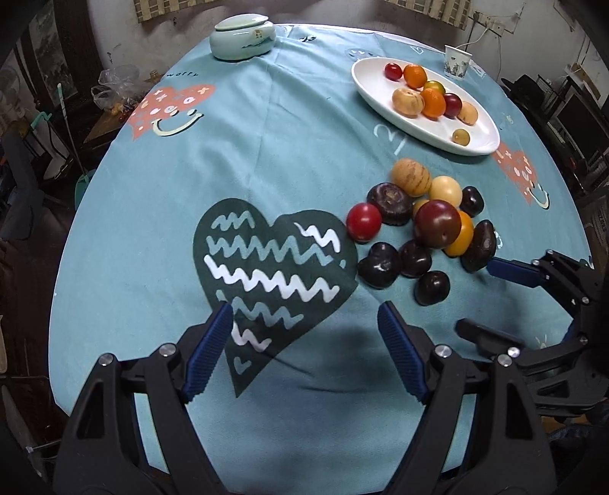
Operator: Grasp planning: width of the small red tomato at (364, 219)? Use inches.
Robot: 1.2 inches
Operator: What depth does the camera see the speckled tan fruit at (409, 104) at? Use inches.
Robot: 9.7 inches
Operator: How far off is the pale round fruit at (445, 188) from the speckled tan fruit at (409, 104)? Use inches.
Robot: 5.6 inches
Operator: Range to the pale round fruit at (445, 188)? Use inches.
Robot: 7.5 inches
